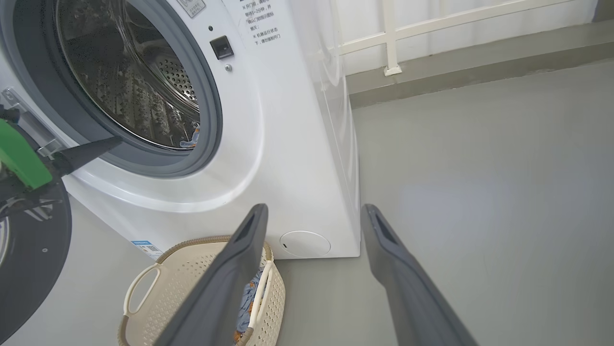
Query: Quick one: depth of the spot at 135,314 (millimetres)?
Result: 428 mm.
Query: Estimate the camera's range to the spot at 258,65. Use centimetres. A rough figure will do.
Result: 26 cm.
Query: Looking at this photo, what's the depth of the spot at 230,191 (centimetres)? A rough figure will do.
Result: 43 cm.
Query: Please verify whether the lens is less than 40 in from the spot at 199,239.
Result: Yes.
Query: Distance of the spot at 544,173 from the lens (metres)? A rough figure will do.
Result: 0.52 m.
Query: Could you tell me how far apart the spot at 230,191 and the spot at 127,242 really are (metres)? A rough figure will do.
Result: 0.62 m.
